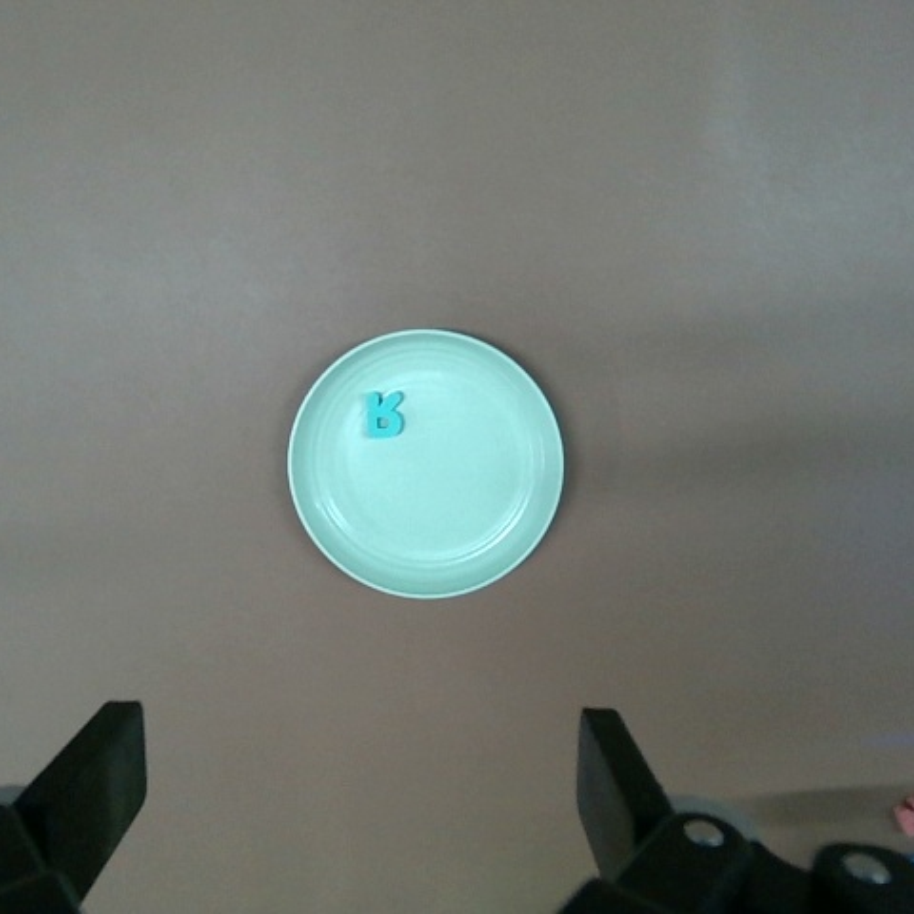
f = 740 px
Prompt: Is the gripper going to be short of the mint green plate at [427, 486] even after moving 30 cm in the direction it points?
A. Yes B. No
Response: A. Yes

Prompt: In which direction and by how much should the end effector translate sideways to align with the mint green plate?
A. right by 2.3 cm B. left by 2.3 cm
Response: A. right by 2.3 cm

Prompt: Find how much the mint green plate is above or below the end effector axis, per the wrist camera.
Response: Up by 1.1 cm

